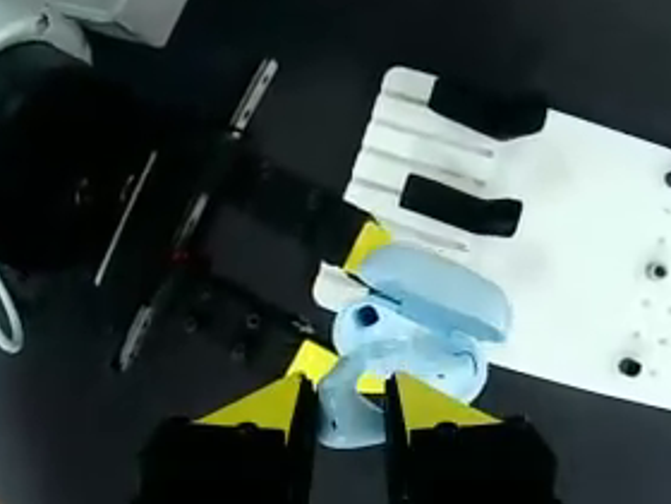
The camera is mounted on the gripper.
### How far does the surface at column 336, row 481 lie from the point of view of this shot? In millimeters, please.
~305 mm

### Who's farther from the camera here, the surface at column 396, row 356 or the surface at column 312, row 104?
the surface at column 312, row 104

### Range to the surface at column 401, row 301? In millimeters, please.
~150 mm

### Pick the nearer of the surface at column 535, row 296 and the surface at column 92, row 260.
the surface at column 92, row 260

